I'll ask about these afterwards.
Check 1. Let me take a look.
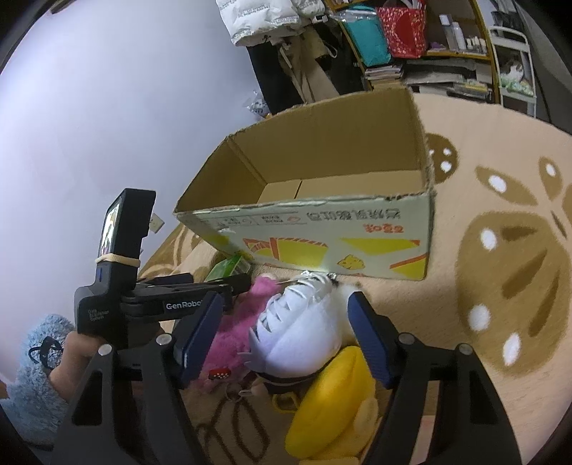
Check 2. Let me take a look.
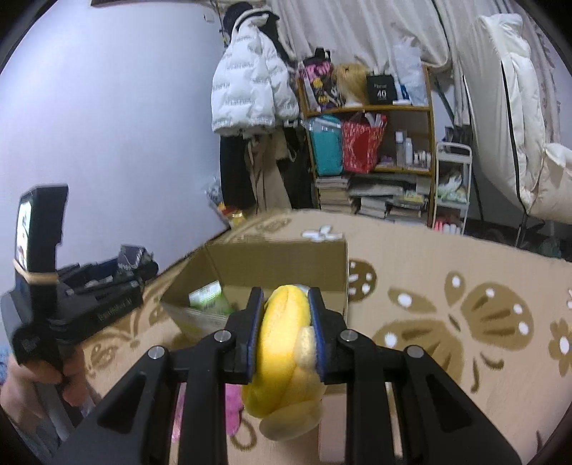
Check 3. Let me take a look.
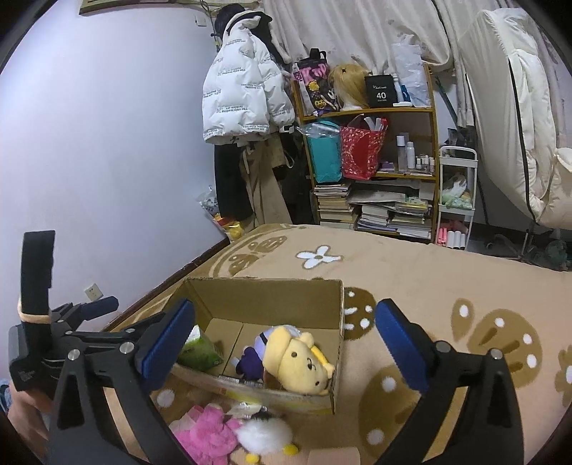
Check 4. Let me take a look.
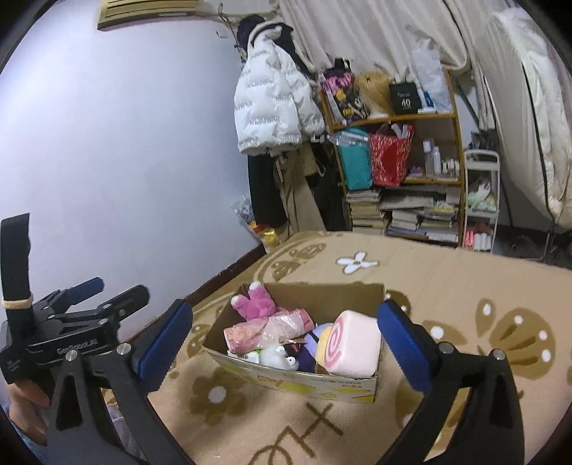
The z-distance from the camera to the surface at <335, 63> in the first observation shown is 883 mm.
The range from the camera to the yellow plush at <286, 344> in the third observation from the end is 85 mm.
